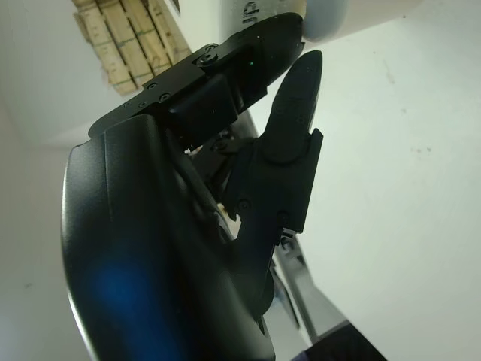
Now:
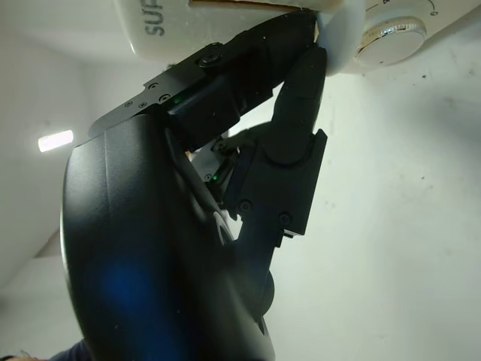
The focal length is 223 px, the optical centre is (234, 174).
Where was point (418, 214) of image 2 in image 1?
out of view
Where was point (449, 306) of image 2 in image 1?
out of view
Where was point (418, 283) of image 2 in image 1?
out of view
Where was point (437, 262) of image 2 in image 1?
out of view
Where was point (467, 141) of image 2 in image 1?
out of view
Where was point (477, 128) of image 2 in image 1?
out of view
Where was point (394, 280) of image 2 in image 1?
out of view
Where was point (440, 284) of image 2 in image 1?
out of view
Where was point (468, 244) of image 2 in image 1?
out of view
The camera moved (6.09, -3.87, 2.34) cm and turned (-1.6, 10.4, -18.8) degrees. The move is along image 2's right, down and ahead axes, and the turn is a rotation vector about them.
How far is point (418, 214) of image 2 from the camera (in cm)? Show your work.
Same point in image 1: out of view, so can't triangulate
Depth by eye ≈ 15.9 cm
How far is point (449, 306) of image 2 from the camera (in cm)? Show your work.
Same point in image 1: out of view, so can't triangulate
Depth by eye ≈ 13.8 cm
